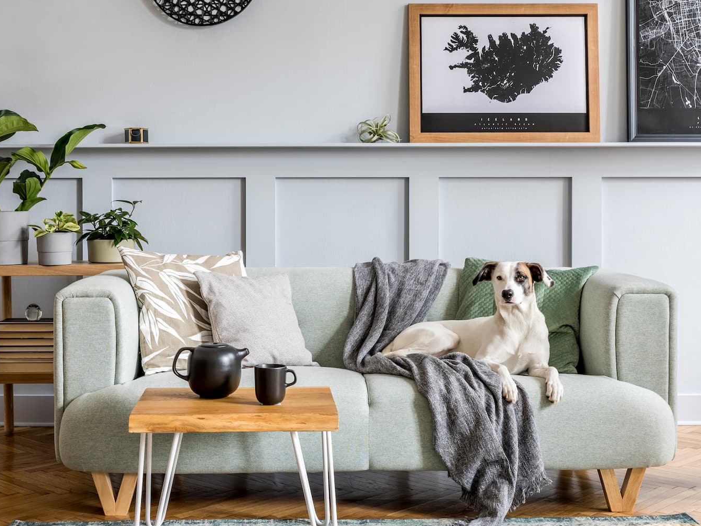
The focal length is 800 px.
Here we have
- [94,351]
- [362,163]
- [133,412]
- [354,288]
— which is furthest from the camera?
[362,163]

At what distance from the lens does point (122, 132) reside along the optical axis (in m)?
3.61

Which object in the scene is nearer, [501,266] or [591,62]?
[501,266]

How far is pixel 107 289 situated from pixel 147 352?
0.31 metres

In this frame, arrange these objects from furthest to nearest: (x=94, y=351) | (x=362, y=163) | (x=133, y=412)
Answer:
1. (x=362, y=163)
2. (x=94, y=351)
3. (x=133, y=412)

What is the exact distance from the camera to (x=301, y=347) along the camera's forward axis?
9.41ft

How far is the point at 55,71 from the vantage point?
3583 mm

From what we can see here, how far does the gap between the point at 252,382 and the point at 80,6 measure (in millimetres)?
2095

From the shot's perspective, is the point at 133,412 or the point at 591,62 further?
the point at 591,62

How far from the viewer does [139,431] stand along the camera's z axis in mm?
1923

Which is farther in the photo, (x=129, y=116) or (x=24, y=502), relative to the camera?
(x=129, y=116)

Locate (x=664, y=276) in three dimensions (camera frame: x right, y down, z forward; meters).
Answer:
(1.44, 0.06, 3.80)

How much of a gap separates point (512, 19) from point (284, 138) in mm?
1178

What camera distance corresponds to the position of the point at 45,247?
3263 millimetres

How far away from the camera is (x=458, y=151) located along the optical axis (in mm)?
3690

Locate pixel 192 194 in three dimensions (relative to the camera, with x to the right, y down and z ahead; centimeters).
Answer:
(-72, -31, 365)

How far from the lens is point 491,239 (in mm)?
3745

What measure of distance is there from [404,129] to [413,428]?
1669 mm

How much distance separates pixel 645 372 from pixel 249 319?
1.30 m

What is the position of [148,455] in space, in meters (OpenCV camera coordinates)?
(-0.52, 0.50, 2.07)

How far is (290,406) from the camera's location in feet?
6.64

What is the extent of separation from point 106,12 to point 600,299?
248 cm

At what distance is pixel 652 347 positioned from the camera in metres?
2.65
